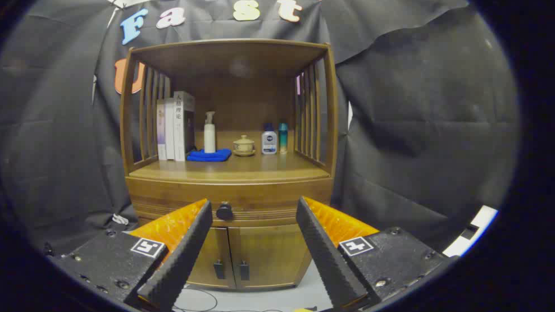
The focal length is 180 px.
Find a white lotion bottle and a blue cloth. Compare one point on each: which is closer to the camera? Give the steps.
White lotion bottle: at (208, 132), depth ≈ 69.8 cm
Blue cloth: at (198, 156), depth ≈ 60.1 cm
Depths: 60.1 < 69.8
Closer to the camera: blue cloth
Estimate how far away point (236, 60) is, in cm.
54.2
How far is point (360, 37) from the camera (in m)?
0.756
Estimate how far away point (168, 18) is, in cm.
99.0
